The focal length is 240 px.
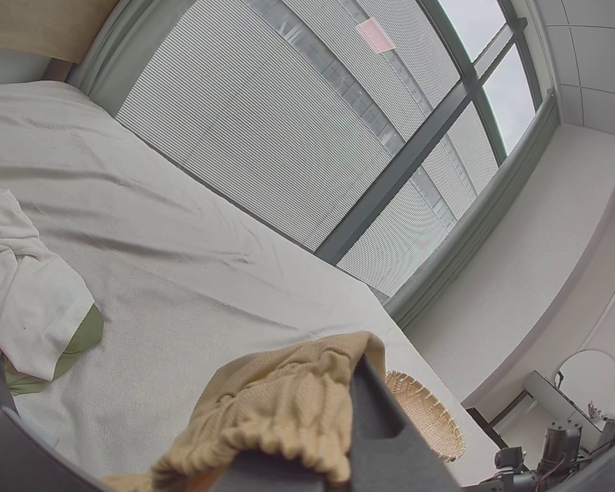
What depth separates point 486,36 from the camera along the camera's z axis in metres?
1.11

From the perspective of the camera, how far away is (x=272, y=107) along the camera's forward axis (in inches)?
40.94

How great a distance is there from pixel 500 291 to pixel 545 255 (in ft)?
1.50

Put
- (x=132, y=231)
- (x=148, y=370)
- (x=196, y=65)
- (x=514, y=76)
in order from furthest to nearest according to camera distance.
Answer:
(x=514, y=76) > (x=196, y=65) > (x=132, y=231) > (x=148, y=370)

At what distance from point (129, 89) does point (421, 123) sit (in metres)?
1.60

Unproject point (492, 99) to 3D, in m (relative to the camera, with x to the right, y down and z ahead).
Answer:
(1.398, -1.090, 1.306)

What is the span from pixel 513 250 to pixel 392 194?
122.5 cm

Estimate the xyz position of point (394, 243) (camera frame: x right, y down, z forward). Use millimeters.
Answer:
(598, -9, 1599)

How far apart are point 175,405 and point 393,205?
1.45 meters

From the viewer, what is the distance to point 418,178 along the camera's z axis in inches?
55.46

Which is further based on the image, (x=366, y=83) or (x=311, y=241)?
(x=311, y=241)

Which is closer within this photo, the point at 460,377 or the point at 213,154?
the point at 213,154

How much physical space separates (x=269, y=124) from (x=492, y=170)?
1.84m

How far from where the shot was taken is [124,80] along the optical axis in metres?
0.69

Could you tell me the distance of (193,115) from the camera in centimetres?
94.1

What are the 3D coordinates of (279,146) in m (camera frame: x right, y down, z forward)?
(-0.148, -0.497, 1.150)

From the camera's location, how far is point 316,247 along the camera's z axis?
153.2cm

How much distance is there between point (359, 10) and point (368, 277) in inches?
65.02

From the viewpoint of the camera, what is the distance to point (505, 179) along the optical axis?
4.967 ft

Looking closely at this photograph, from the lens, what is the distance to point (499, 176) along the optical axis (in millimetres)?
1525

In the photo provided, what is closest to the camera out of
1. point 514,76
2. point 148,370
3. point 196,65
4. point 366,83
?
point 148,370

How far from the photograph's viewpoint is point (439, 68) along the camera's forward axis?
1158mm

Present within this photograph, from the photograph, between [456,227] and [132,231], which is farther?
[456,227]
